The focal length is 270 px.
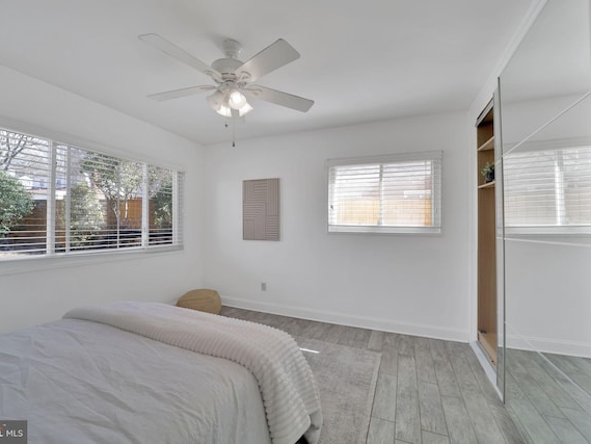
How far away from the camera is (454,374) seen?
7.58ft

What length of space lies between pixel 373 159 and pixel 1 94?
11.6 ft

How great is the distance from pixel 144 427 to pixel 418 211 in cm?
310

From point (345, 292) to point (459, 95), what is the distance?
246 centimetres

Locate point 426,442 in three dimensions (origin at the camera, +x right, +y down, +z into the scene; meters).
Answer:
(0.76, 1.28, 1.60)

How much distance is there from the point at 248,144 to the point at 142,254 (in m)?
2.09

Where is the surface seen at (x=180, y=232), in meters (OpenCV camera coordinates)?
(-1.70, 0.15, 3.94)

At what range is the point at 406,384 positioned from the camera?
217 centimetres

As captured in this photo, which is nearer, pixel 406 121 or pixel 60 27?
pixel 60 27

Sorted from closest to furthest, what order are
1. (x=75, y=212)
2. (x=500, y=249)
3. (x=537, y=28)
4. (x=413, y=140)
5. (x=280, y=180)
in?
(x=537, y=28), (x=500, y=249), (x=75, y=212), (x=413, y=140), (x=280, y=180)

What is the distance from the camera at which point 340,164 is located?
3472 mm

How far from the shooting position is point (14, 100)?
2.19 m

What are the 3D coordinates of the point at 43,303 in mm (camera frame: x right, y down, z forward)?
(-2259, 725, 2359)

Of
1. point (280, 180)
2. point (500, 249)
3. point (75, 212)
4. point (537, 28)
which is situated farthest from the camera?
point (280, 180)

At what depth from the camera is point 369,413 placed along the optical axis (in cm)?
182

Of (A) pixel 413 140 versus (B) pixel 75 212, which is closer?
(B) pixel 75 212

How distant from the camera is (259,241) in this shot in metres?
3.95

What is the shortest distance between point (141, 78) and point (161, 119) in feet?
3.20

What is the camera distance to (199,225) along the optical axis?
14.1ft

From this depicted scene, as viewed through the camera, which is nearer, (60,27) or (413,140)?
(60,27)

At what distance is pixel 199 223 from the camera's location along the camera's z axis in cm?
428

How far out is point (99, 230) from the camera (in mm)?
2890

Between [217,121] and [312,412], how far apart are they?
308 centimetres
